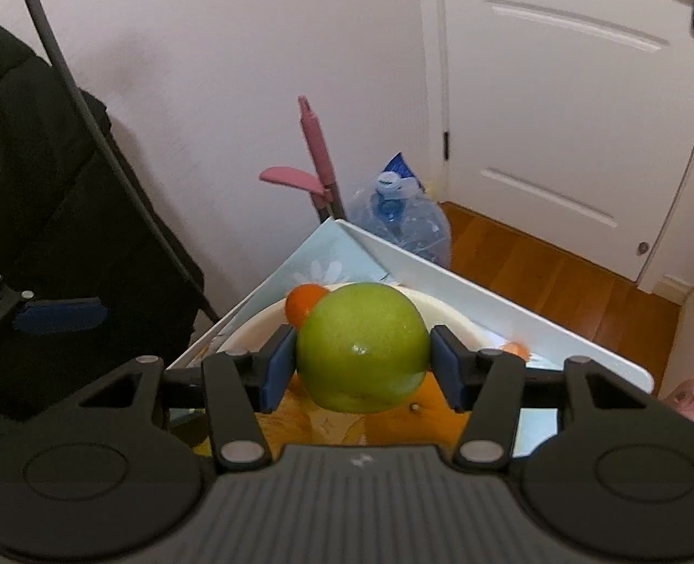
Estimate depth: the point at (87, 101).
Close to 0.437 m.
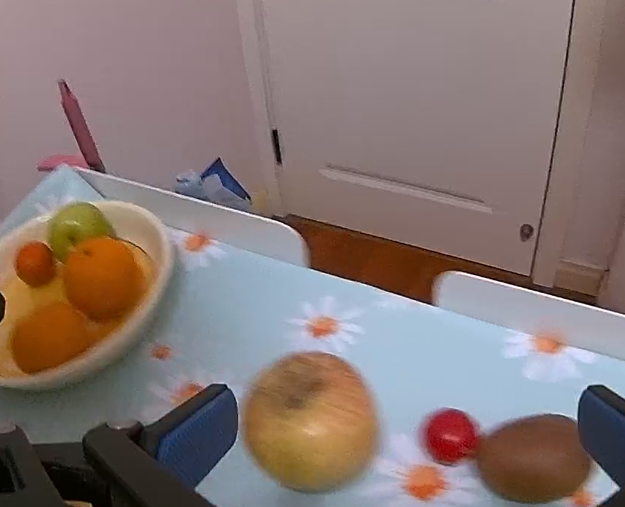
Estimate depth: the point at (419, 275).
Close to 1.495 m.
